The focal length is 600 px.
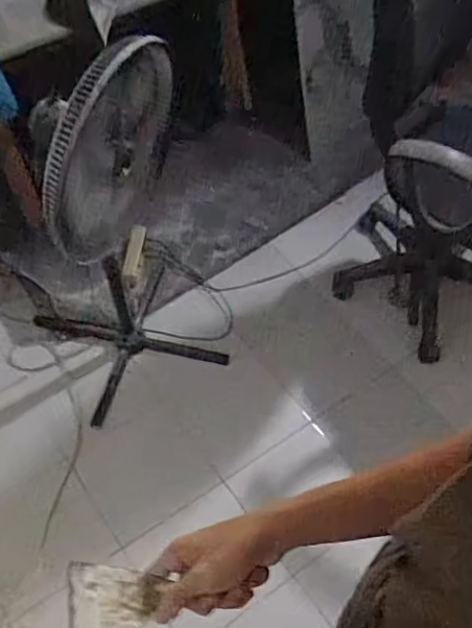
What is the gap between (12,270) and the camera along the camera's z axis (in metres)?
1.97

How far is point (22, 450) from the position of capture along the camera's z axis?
160.9 cm

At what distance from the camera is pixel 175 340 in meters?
1.77

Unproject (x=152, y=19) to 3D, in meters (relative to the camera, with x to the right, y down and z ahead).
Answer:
(-0.240, -0.846, 1.890)

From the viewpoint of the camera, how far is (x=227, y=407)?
1725 mm

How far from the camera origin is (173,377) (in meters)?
1.73

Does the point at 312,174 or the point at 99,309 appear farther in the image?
the point at 312,174

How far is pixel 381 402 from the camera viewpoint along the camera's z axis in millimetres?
1670

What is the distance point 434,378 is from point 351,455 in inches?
13.00

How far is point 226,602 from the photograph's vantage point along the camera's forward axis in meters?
0.50

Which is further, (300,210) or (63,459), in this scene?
(300,210)

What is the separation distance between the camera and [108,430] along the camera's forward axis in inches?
65.43

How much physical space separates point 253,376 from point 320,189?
0.76 meters

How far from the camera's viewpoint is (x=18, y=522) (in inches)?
59.45

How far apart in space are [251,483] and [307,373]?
1.246 feet

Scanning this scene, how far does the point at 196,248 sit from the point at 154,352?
37.4 centimetres

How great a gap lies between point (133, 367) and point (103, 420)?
171 millimetres

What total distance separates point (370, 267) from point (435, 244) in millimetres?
194

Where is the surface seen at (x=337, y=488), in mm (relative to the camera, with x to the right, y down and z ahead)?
(88, 152, 505)

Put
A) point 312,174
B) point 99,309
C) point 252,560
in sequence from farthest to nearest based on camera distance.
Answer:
point 312,174 > point 99,309 > point 252,560

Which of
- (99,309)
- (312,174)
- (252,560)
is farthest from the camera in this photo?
(312,174)

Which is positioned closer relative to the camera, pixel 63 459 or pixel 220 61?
pixel 63 459

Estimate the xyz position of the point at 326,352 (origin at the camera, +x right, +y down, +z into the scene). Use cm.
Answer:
(26.4, 11.6, 174.5)
